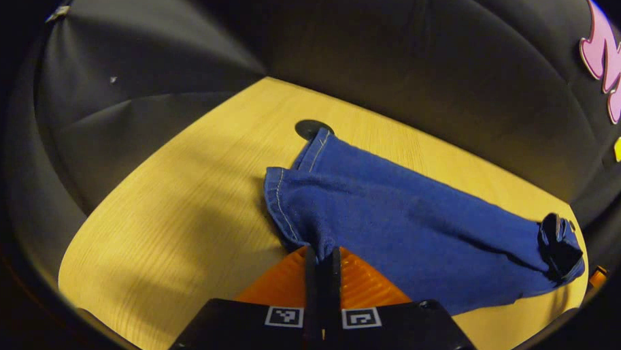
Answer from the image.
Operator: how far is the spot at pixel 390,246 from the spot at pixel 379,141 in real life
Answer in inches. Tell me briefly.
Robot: Best guess: 7 in.
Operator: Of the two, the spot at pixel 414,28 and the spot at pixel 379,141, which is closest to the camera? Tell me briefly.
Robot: The spot at pixel 414,28 is in front.
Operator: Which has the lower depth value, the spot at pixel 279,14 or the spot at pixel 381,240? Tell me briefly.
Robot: The spot at pixel 381,240 is in front.
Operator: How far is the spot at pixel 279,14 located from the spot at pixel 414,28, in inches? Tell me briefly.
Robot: ~7 in
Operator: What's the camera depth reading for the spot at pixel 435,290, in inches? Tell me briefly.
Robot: 6 in from the camera.
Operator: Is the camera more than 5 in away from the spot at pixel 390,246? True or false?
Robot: true
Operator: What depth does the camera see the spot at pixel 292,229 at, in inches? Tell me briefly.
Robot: The spot at pixel 292,229 sits about 7 in away.
